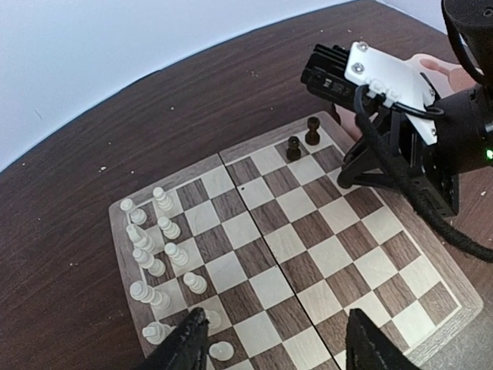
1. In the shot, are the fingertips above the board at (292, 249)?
Nope.
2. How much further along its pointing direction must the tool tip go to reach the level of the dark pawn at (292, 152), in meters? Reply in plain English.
The remaining forward travel before the fingers are even with the dark pawn at (292, 152) is 0.218 meters.
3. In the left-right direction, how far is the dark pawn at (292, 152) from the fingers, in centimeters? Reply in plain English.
Measured left/right from the fingertips, the dark pawn at (292, 152) sits 1.6 centimeters to the right.
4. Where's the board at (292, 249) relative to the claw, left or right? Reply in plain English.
The board at (292, 249) lies to the gripper's right.
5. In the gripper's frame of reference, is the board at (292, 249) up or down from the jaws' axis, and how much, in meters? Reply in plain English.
For the arm to point straight at the board at (292, 249), its up/down shift in the gripper's own frame is 0.074 meters down.
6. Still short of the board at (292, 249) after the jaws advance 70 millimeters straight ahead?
Yep
